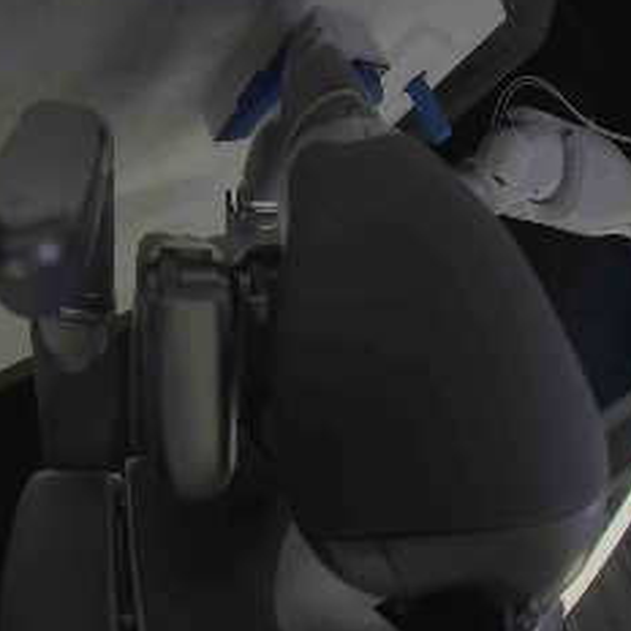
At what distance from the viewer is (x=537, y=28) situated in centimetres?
38.8

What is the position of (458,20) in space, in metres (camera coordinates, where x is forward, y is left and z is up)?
(0.206, -0.102, 0.159)

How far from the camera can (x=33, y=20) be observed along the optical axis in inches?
2.27

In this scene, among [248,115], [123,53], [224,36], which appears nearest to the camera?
[123,53]

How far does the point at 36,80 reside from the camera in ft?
0.24

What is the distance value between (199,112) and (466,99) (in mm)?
527

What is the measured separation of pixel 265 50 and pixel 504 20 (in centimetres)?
28.3

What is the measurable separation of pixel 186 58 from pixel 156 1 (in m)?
0.03

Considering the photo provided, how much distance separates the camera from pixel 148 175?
0.16 metres

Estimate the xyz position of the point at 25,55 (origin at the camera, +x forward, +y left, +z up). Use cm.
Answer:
(6.4, 7.4, 4.7)

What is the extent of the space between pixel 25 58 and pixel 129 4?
3.0cm

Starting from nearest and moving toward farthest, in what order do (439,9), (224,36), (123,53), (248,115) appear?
(123,53) < (224,36) < (248,115) < (439,9)

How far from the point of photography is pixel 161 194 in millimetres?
180

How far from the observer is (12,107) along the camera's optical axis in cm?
7.4

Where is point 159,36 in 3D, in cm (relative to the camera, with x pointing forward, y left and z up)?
(8.9, 4.8, 6.5)

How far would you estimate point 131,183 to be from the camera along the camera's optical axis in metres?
0.15

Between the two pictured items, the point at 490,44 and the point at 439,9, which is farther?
the point at 490,44

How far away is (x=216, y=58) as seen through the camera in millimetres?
115

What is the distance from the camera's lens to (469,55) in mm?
303

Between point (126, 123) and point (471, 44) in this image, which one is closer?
point (126, 123)

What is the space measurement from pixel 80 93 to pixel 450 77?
0.36 metres

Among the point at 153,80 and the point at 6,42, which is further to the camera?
the point at 153,80

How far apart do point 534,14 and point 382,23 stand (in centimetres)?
31.3
